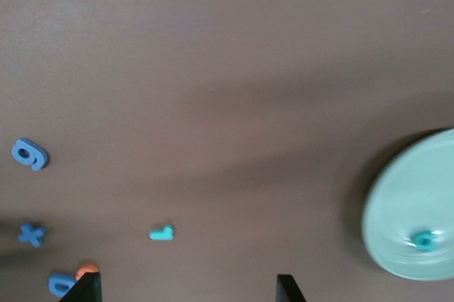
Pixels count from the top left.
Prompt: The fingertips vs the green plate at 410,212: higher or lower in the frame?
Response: Lower.

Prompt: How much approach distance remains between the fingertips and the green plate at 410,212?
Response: 19.3cm.

